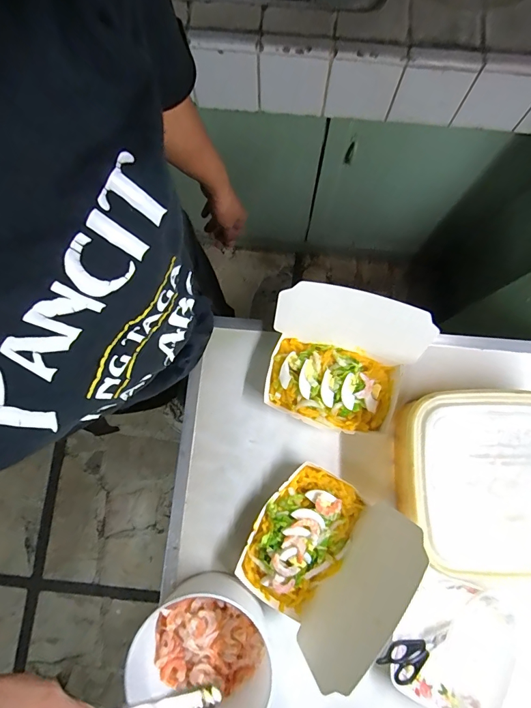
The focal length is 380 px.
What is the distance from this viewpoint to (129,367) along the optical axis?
310mm

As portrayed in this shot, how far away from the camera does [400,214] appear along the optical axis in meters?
1.109

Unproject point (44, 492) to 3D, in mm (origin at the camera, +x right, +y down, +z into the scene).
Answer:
(-715, 446, 1239)

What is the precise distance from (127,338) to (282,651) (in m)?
0.504

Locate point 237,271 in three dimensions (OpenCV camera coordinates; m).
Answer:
(-0.103, -0.301, 1.392)

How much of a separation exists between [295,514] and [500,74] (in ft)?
2.344

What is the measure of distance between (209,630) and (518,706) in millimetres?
391

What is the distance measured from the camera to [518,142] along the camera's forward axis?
2.477 ft

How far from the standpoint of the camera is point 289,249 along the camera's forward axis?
135.1 cm

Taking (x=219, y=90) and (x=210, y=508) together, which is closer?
(x=210, y=508)

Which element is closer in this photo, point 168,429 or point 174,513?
point 174,513

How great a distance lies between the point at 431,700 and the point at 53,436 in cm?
56.0

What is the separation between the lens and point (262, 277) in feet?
4.549

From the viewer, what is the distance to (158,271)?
0.258 meters

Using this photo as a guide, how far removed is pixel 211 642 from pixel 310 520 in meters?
0.193

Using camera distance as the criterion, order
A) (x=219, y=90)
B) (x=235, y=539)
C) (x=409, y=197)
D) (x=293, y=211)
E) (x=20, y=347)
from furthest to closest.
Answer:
(x=293, y=211) → (x=409, y=197) → (x=219, y=90) → (x=235, y=539) → (x=20, y=347)

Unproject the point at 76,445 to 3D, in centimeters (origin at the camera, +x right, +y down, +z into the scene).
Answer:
(-62.0, 30.1, 126.1)

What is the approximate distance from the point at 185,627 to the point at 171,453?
0.771 metres

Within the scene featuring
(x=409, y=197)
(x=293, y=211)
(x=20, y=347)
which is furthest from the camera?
(x=293, y=211)

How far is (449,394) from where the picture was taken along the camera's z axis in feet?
1.518

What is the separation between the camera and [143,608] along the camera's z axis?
1.186 meters

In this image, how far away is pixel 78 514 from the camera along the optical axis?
122.6 centimetres

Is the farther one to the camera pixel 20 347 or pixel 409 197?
pixel 409 197
